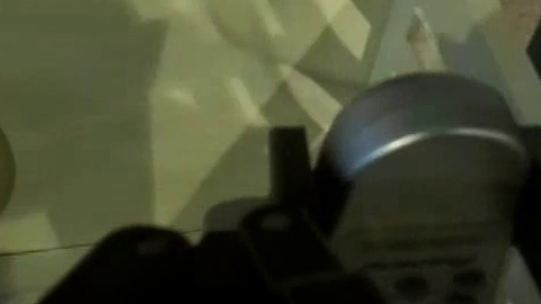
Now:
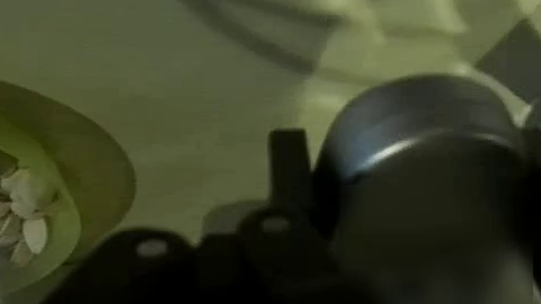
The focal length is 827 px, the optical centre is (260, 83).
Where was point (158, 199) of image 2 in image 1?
[35, 186]
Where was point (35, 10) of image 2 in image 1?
out of view
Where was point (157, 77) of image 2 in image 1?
[36, 64]
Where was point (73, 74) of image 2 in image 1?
out of view
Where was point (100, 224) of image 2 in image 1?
out of view
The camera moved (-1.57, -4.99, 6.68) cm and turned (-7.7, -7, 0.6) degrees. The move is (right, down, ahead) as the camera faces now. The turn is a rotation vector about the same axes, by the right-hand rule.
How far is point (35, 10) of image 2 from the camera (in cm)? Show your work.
In image 1: out of view, so can't triangulate
Depth by eye ~ 23.5 cm
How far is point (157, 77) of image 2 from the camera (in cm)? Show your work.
In image 1: (36, 64)
Lens distortion: small
With the camera's turn undone = (36, 64) rotated by (7.7, 7, -0.6) degrees = (139, -45)
Shift in y = -45 - 77 = -122 px
Pixels from centre = -45 - 83 = -128 px
Depth = (focal length * move down - pixels from centre * move ahead) / shift = (827 * (-4.99) - (-128) * 6.68) / (-122) = (-4126.73 - (-855.04)) / (-122) = -3271.69 / (-122) = 26.8 cm
